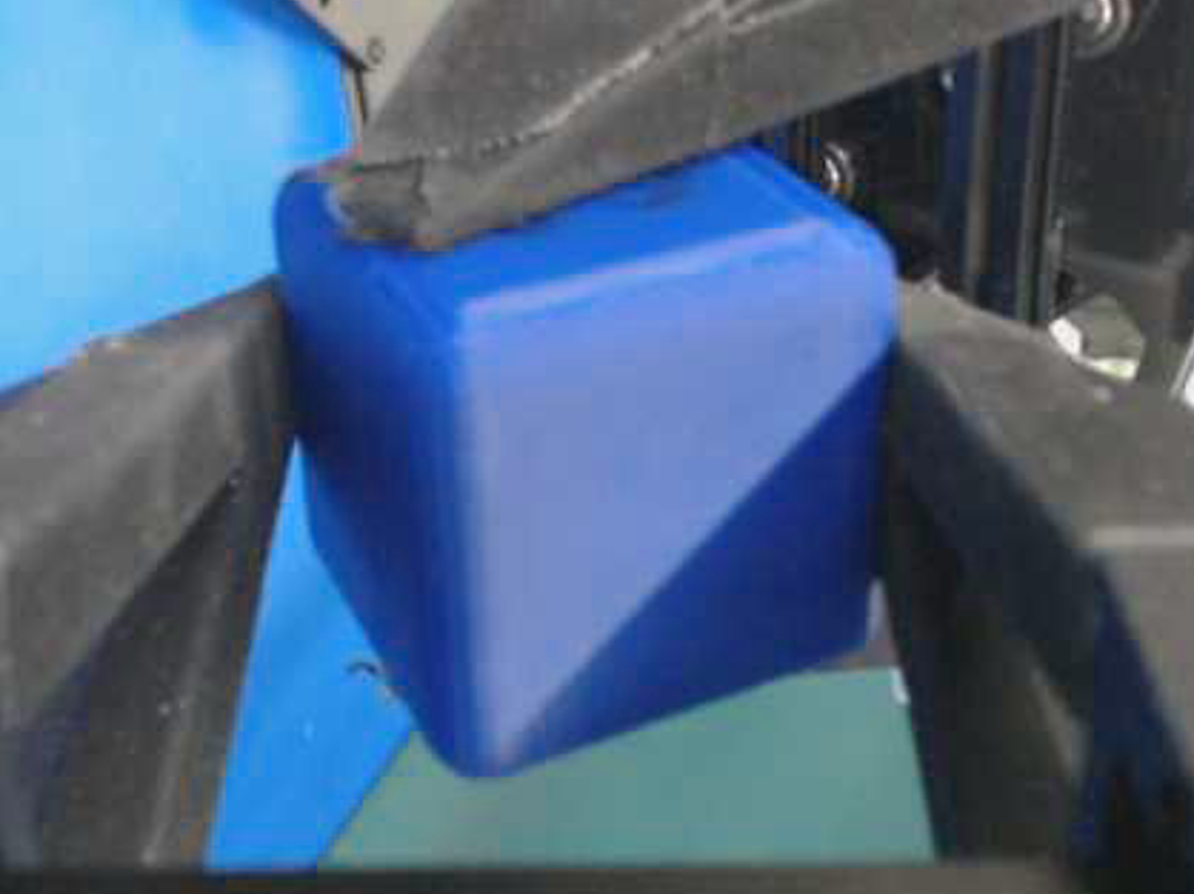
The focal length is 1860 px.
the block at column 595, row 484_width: 5 cm
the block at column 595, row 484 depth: 13 cm
